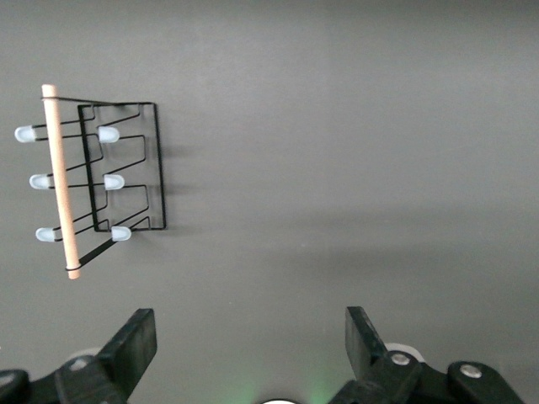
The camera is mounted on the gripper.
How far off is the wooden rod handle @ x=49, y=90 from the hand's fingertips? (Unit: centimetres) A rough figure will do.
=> ~37 cm
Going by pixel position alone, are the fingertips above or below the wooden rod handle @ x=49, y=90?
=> below
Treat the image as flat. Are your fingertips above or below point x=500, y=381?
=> above
